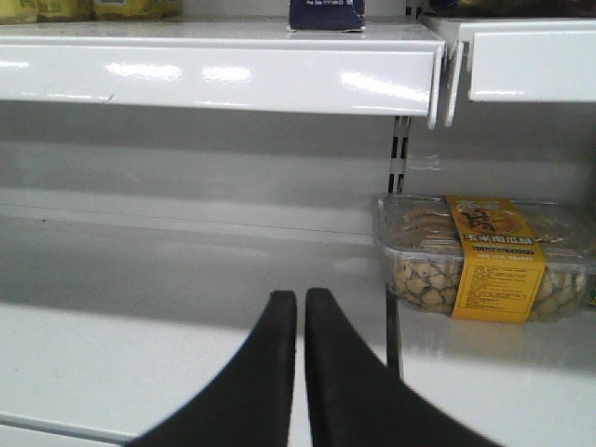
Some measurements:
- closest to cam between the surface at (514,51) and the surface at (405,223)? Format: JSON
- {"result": "surface at (514,51)"}
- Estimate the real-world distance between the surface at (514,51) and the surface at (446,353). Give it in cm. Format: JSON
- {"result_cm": 33.6}
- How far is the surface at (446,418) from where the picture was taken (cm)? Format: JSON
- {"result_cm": 6.5}
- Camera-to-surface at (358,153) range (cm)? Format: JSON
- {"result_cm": 59.1}
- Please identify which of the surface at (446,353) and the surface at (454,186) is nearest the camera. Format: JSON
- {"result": "surface at (446,353)"}
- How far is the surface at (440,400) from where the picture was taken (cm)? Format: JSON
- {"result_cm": 39.8}
